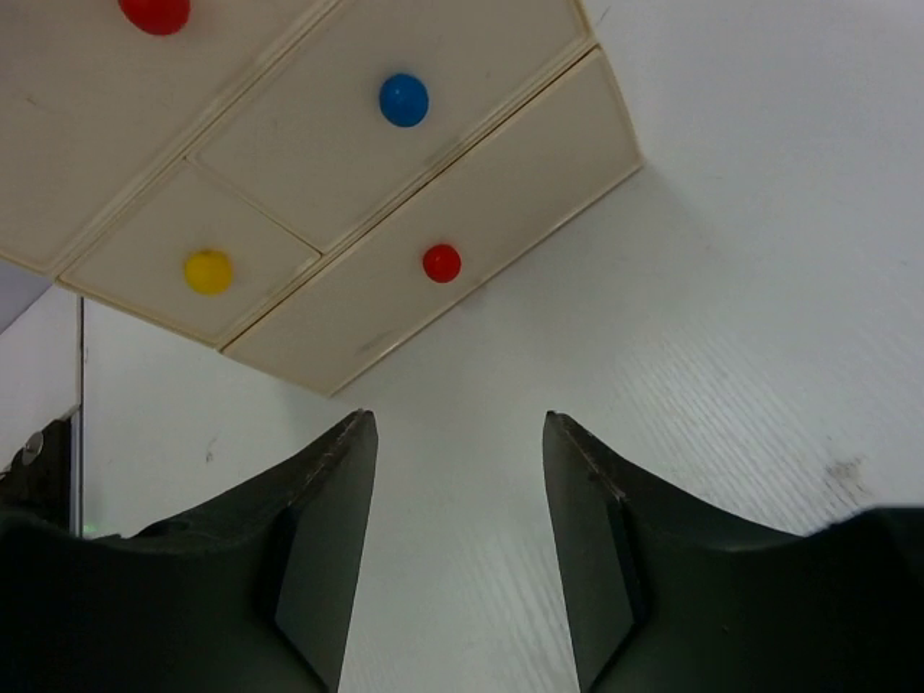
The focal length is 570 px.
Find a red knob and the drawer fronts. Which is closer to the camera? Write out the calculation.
Red knob: at (442, 262), depth ≈ 27.4 cm
Drawer fronts: at (433, 159), depth ≈ 23.5 cm
Compare the depths: 23.5 < 27.4
Closer: drawer fronts
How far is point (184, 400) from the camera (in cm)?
42.0
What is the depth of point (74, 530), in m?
0.427
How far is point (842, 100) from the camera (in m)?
0.255
